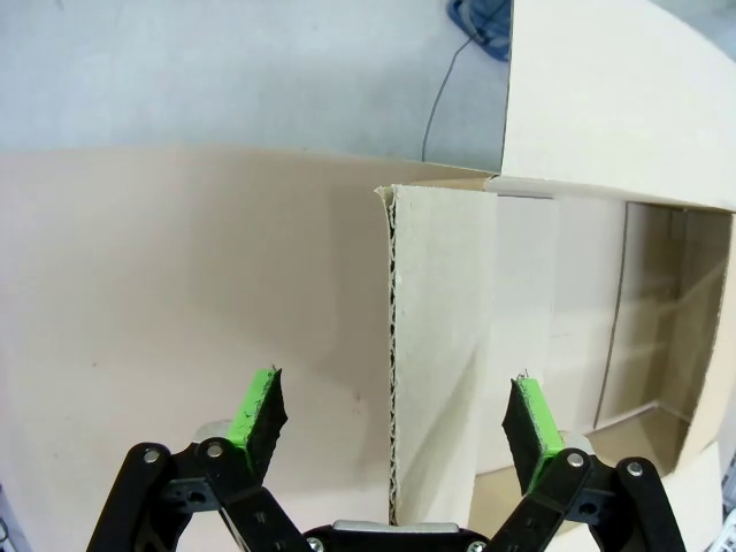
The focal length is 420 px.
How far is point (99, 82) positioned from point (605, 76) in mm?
355

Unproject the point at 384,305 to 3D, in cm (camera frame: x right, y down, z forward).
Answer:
(1.2, 1.6, 29.6)

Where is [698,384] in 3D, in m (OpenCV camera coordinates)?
(0.376, 0.117, 0.357)

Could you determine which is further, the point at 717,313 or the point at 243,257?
the point at 717,313

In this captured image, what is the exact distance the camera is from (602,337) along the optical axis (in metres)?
0.368

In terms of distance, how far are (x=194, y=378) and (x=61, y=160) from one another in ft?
0.576

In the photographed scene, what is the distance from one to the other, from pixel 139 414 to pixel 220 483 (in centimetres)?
22.2

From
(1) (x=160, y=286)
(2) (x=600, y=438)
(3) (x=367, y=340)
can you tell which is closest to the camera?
(1) (x=160, y=286)

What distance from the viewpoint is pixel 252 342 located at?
0.273 meters

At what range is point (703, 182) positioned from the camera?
22.3 centimetres

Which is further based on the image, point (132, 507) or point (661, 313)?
point (661, 313)

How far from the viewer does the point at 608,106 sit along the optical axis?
178mm

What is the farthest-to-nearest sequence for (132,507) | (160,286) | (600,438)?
(600,438)
(160,286)
(132,507)

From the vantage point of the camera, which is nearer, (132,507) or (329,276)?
(132,507)

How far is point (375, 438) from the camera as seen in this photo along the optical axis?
31.6 cm

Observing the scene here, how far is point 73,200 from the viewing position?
0.220 metres

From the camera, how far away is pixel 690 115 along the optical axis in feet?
0.662

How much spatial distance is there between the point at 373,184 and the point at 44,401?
292 mm

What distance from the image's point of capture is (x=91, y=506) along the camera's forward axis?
25.7 cm

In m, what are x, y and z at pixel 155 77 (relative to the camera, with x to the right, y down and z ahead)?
(-0.169, -0.163, 0.274)

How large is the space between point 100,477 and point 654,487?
35.0 centimetres

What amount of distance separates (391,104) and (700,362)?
430mm

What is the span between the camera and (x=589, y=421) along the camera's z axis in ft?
1.273
